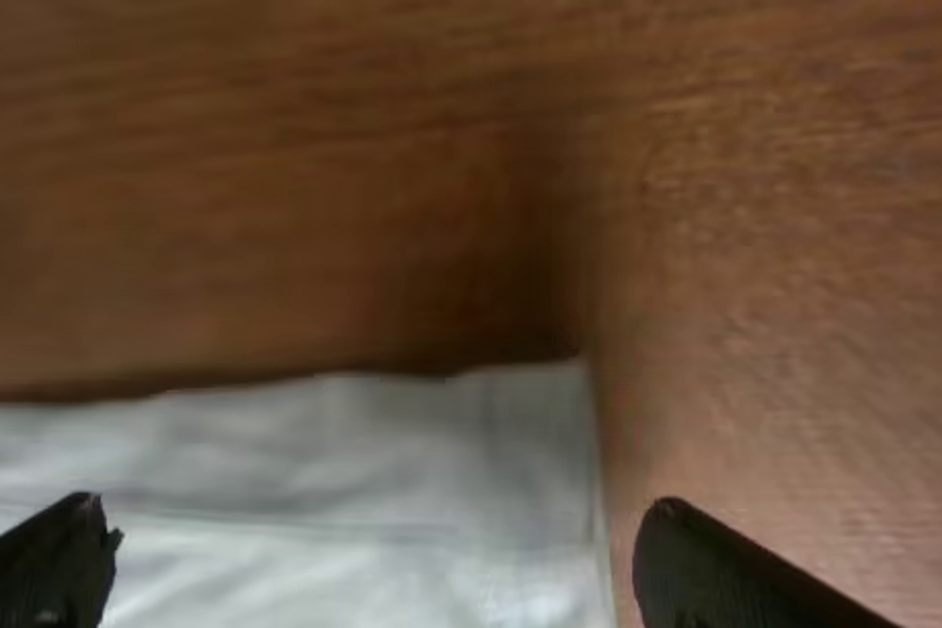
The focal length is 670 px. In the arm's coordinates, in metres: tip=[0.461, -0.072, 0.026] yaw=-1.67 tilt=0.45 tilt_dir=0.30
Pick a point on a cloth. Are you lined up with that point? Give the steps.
Cloth: pixel (354, 512)
Spot straight below the gripper: (404, 470)
Error right in the picture ≈ -0.010 m
Error up in the picture ≈ -0.009 m
Picture right, in the arm's axes = (cos(yaw), sin(yaw)) = (cos(-1.67), sin(-1.67)) = (-0.099, -0.995)
Picture up, in the arm's axes = (-sin(yaw), cos(yaw)) = (0.995, -0.099)
Move = error right × picture right + error up × picture up = -0.010 × (-0.099, -0.995) + (-0.009) × (0.995, -0.099) = (-0.008, 0.011) m
Target = tip + move = (0.461, -0.072) + (-0.008, 0.011) = (0.453, -0.061) m
Distance to move = √((-0.008)² + 0.011²) = 0.014 m
Lined up (within 0.02 m)? 0.014 < 0.02, so yes
